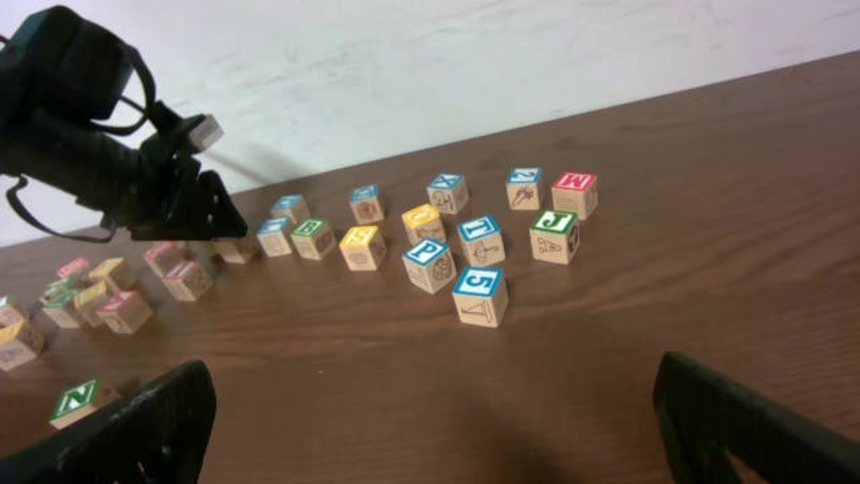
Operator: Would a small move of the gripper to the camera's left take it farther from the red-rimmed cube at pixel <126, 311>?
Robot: no
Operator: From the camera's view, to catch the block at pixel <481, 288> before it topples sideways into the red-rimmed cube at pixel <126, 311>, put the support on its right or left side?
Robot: left
